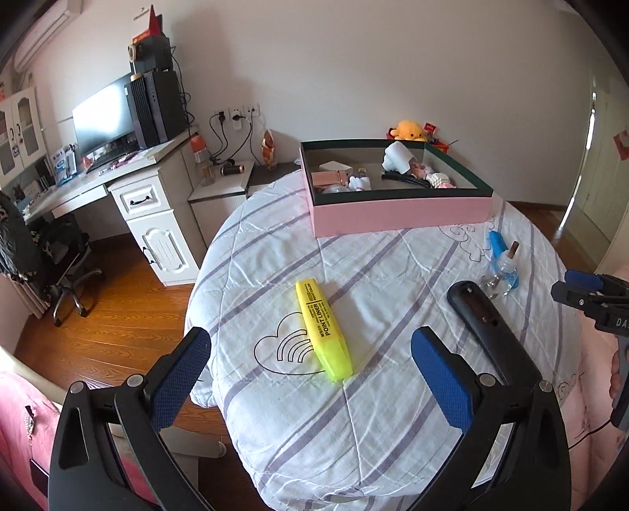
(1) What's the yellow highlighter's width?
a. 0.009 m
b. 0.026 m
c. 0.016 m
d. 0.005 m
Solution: b
